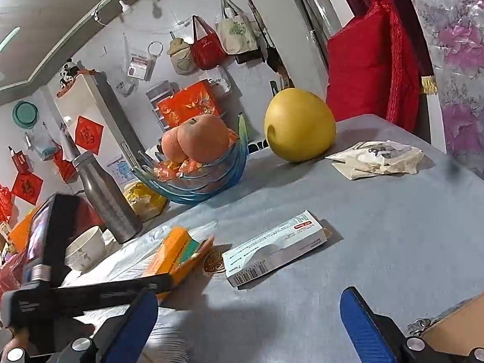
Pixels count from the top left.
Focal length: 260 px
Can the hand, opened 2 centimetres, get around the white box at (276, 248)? no
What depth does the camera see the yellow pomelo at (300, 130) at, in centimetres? about 39.2 centimetres
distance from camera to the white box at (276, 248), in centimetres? about 23.6 centimetres
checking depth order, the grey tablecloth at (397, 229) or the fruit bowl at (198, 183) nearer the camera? the grey tablecloth
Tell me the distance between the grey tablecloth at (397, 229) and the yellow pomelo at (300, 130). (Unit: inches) about 9.6 inches
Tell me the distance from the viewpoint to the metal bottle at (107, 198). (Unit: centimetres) about 47.2 centimetres
